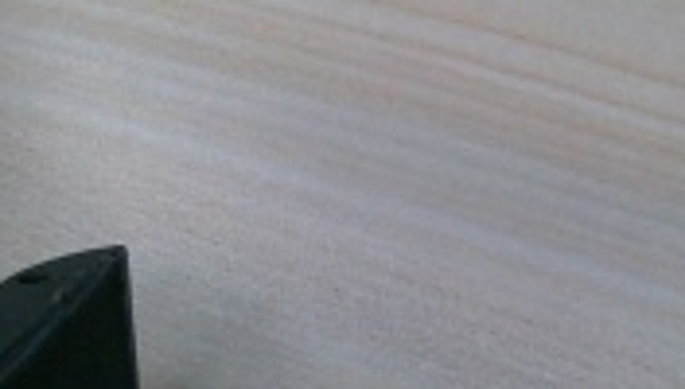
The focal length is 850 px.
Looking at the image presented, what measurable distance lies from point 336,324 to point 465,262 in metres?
0.018

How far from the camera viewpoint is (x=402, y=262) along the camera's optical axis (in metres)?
0.109

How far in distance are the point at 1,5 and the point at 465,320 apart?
3.46 inches

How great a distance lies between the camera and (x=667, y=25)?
12.6cm

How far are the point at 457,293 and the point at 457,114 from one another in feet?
0.091

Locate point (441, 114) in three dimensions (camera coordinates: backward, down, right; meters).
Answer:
(-0.120, -0.011, 0.014)

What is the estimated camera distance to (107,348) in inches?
3.12

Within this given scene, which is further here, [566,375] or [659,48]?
[659,48]

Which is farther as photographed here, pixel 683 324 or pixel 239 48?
pixel 239 48

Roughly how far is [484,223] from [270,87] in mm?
38

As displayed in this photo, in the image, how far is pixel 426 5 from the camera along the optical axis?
0.131m

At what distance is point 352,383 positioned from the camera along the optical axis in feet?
0.333

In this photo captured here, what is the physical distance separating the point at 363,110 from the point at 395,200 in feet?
0.051

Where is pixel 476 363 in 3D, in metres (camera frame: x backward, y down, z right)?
(-0.101, 0.021, 0.016)

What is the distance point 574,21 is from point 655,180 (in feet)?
0.098

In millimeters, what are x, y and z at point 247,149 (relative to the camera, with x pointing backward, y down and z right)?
(-120, -6, -13)

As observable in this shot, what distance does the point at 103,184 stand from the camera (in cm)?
11.9

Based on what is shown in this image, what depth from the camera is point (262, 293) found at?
0.108 meters

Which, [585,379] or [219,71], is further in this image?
[219,71]

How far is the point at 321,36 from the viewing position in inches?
5.09

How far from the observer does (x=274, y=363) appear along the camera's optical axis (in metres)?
0.104
